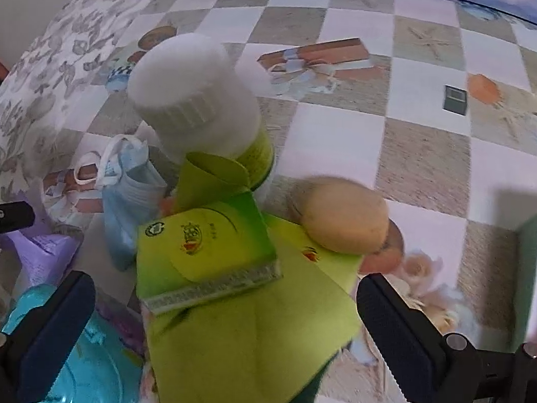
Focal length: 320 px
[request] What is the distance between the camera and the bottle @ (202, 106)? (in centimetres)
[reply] 12.7 cm
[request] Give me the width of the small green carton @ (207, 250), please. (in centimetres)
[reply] 6.1 cm
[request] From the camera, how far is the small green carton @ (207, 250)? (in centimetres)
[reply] 13.4 cm
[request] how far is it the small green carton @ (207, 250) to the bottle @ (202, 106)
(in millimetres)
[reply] 61 mm
